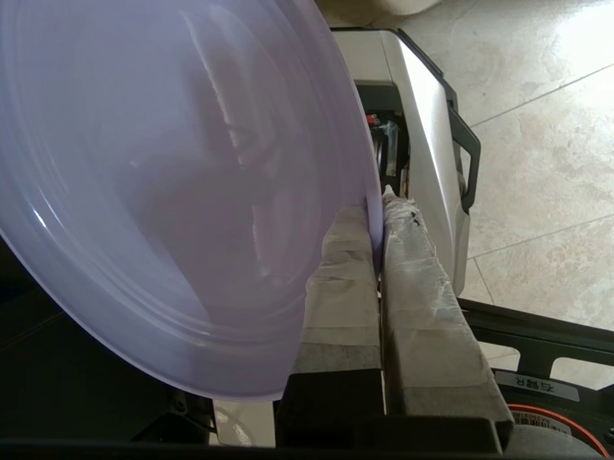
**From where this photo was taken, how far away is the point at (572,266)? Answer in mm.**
970 mm

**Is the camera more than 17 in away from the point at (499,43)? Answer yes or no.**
yes

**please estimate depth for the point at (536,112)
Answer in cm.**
88.2 cm

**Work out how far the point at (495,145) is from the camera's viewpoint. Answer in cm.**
94.7 cm

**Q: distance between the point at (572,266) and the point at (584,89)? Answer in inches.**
16.7 in

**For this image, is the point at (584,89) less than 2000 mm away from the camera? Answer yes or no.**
yes

